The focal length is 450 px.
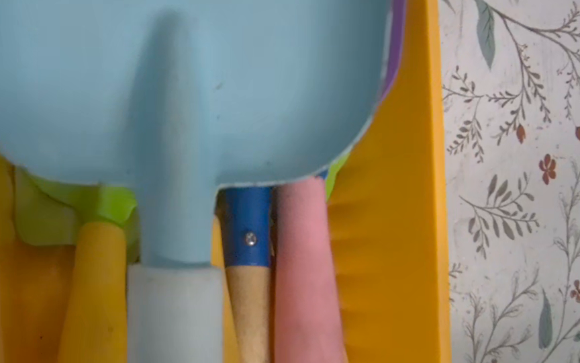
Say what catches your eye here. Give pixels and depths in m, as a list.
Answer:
- shallow yellow-orange plastic storage box (420,342): 0.192 m
- pale blue plastic toy shovel (172,29): 0.090 m

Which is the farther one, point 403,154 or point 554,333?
point 554,333

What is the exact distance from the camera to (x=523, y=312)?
320 millimetres

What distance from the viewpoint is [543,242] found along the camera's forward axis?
335 mm

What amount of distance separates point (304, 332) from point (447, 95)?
185 millimetres

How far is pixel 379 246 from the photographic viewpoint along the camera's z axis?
208 millimetres

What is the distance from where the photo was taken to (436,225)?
19.2 centimetres

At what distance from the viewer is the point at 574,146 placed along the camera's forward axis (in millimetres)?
359

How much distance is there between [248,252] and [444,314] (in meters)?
0.08

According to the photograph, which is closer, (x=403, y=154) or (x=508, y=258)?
(x=403, y=154)

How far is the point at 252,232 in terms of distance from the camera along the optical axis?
170 mm

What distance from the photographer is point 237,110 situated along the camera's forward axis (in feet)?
0.31

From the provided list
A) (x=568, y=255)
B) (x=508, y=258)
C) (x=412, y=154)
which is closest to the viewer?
(x=412, y=154)

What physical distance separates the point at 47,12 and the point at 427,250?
157mm

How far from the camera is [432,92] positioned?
198mm

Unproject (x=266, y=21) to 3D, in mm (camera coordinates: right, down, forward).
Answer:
(-6, -29, 97)

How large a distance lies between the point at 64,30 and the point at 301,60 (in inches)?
1.86

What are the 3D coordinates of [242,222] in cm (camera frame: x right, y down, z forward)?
(-1.9, 1.4, 17.0)
